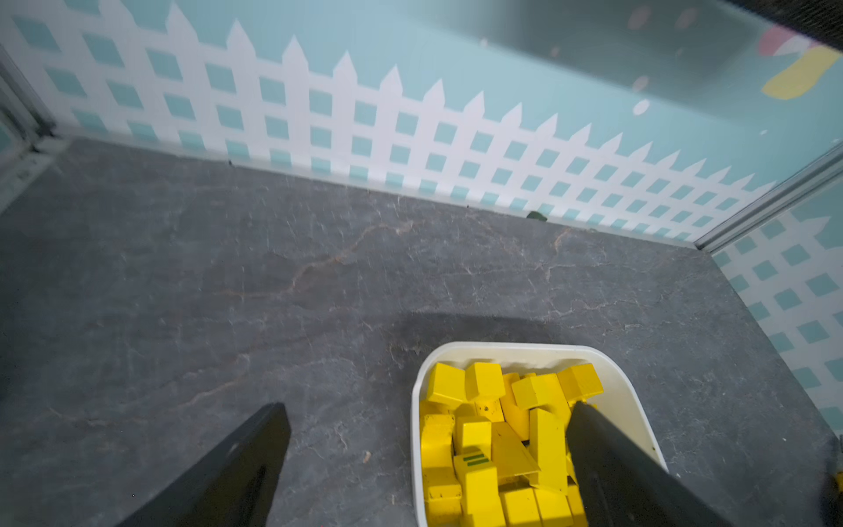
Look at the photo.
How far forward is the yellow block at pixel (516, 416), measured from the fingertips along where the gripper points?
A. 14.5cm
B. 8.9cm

A.

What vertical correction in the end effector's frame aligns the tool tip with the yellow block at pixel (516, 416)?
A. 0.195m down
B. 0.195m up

A.

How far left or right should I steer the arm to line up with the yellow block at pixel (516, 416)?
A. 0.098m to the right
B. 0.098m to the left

A.

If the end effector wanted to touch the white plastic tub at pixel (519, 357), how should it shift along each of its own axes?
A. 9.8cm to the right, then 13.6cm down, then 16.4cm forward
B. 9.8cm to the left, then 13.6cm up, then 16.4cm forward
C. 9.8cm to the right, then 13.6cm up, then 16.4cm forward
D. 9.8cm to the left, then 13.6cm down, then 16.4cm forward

A.

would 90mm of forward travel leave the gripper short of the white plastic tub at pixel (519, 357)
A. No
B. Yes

B.

